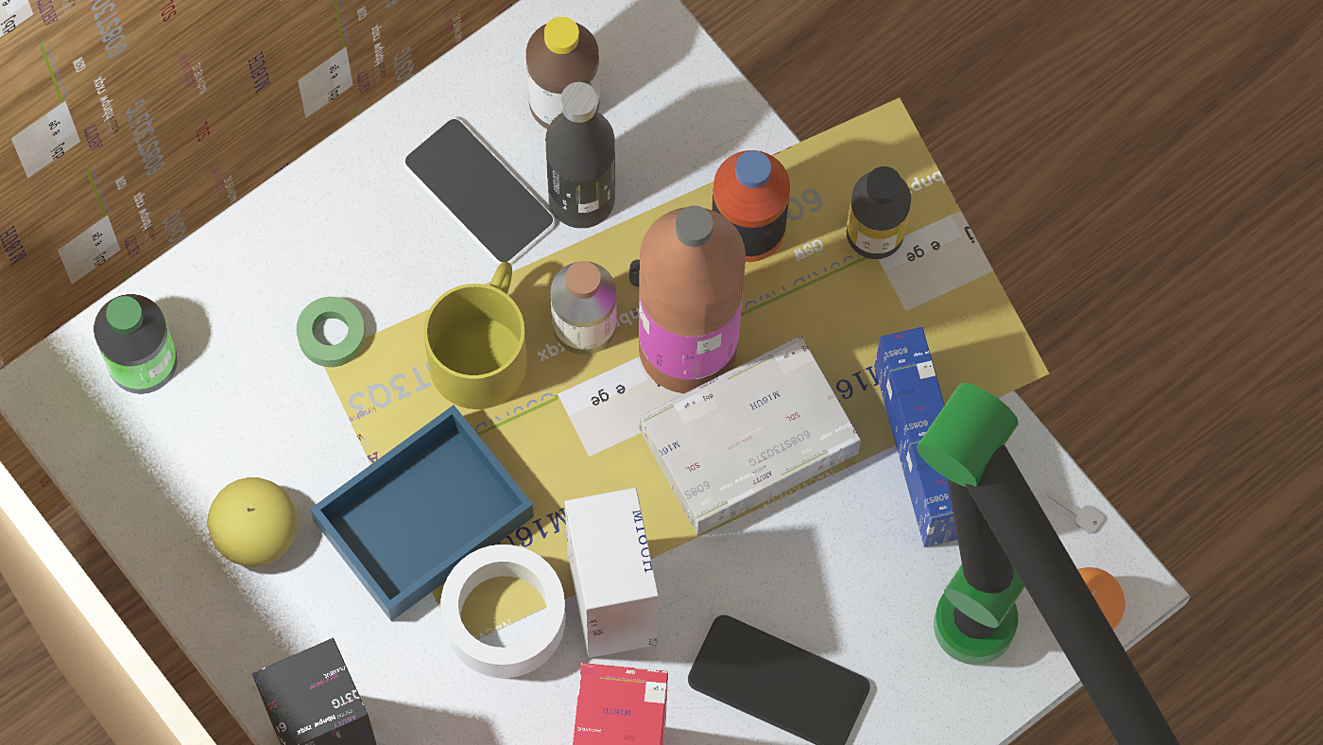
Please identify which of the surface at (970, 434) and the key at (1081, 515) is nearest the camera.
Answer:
The surface at (970, 434) is closer to the camera.
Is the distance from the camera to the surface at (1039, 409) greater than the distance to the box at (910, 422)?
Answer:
yes
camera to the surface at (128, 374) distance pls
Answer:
It's roughly 3.25 m from the lens.
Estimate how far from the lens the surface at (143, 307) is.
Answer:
Its depth is about 3.21 m.
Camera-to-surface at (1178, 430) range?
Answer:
The camera is 4.24 m from the surface at (1178, 430).
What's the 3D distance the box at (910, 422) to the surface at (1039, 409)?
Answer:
approx 1.07 m
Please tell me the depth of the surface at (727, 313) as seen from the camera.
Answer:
The surface at (727, 313) sits about 3.13 m away.
